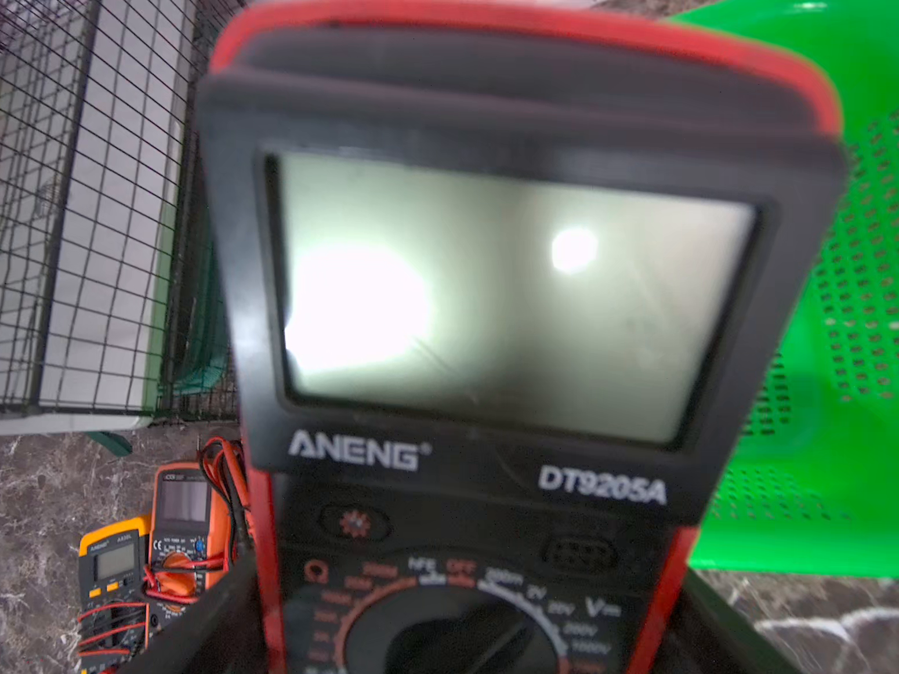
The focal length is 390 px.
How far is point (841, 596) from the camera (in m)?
0.234
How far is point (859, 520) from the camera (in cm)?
17.0
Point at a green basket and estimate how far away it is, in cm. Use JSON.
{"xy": [871, 479], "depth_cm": 18.6}
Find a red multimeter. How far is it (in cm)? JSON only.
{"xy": [523, 201], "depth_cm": 4.6}
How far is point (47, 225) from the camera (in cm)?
18.1
